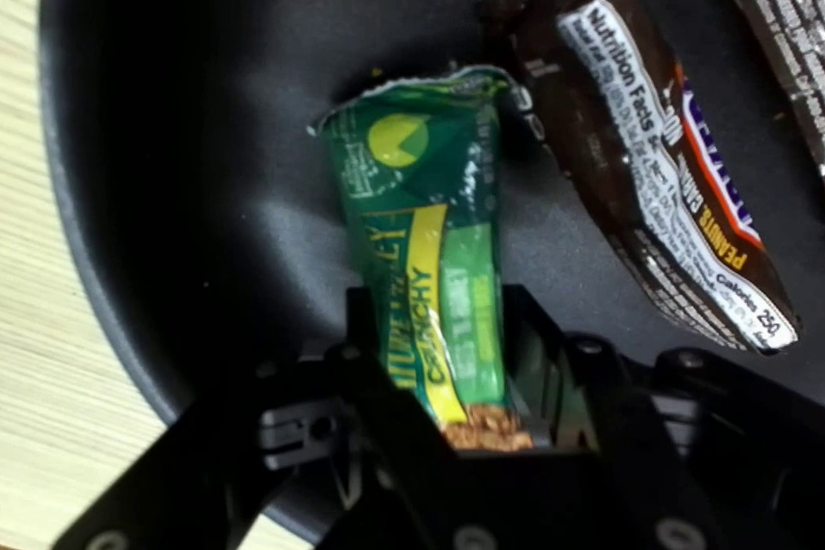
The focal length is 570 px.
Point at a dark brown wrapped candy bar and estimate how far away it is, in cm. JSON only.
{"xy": [657, 174], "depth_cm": 13.9}
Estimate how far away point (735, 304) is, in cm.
15.0
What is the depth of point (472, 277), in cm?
14.1
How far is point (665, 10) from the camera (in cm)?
14.2
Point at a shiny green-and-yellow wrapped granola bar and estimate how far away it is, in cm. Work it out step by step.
Pixel: (416, 180)
Endpoints: (403, 79), (501, 410)
Size in pixels = sqrt((501 - 403)^2 + (410 - 79)^2) = 345 px
True size ≈ 8.8 cm
Depth = focal length * true size / size in pixels = 570 * 8.8 / 345 = 14.5 cm
